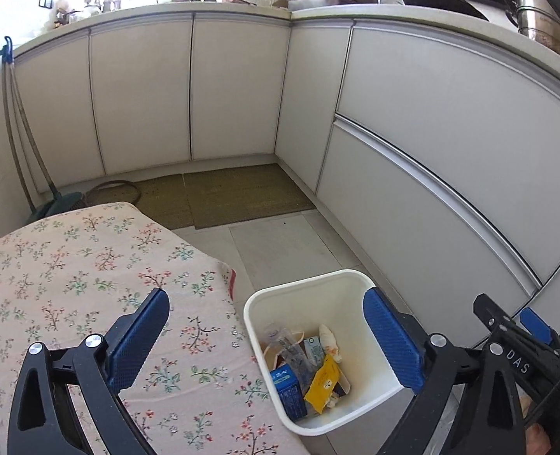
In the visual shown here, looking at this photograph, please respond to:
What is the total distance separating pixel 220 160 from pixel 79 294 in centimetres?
90.2

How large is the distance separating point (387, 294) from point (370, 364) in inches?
12.59

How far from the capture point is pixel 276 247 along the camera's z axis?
0.791m

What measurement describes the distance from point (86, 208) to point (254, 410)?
0.505 metres

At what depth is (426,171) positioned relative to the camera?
0.450m

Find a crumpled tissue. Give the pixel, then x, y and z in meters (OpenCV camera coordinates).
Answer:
(328, 338), at (0.107, 0.241, 0.476)

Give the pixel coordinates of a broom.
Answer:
(23,134)

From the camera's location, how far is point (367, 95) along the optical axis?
0.548 meters

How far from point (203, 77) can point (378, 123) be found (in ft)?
2.196

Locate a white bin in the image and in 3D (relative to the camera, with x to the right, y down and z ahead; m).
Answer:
[307,286], at (0.044, 0.093, 0.374)

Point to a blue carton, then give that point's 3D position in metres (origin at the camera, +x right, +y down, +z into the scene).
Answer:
(289,391), at (0.021, 0.296, 0.362)

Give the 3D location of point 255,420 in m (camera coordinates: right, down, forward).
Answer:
(-0.024, 0.219, 0.206)

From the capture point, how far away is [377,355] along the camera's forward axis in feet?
1.191

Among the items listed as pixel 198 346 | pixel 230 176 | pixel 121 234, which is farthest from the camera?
pixel 230 176

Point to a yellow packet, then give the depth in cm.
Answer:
(324, 383), 39.5 cm

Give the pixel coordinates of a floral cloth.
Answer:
[85, 282]

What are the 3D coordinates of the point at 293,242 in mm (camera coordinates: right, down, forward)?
(45, 52, 820)

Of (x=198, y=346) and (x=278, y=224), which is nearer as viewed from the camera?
(x=198, y=346)

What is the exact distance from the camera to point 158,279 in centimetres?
33.1

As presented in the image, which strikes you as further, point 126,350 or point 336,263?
point 336,263

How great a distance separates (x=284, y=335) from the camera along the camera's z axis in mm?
389

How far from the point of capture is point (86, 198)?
2.574ft

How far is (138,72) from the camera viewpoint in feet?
2.061
